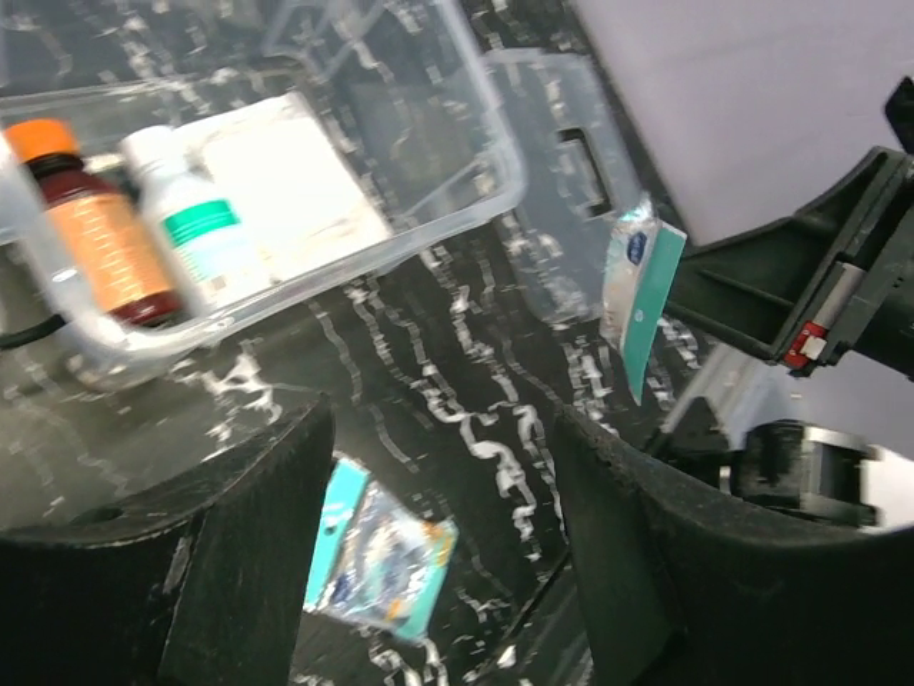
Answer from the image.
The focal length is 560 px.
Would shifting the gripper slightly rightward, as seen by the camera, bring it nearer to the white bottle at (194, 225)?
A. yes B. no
B
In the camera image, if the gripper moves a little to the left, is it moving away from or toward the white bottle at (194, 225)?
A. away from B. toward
B
